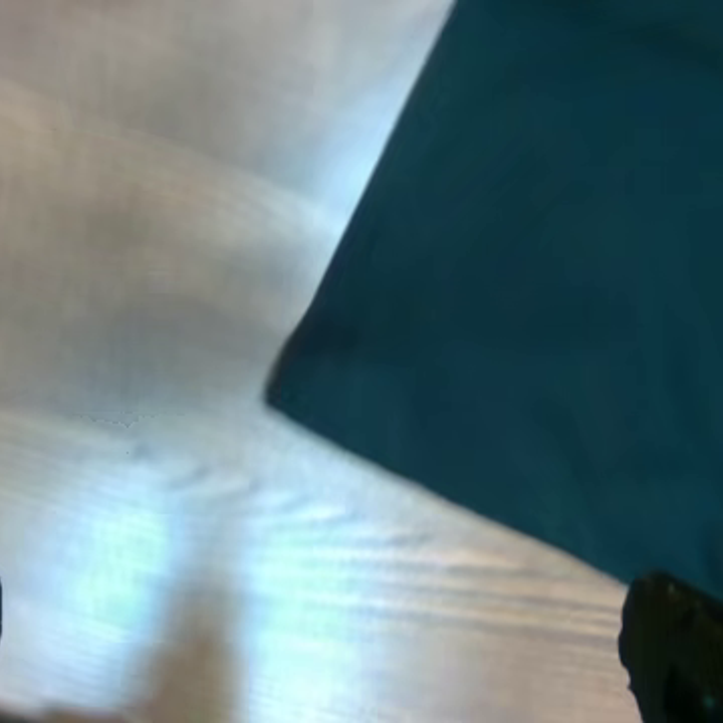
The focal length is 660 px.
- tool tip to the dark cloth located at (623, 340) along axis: 28 cm
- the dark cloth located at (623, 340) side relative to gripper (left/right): Right
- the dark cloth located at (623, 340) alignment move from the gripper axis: Right: 18 cm, then down: 8 cm
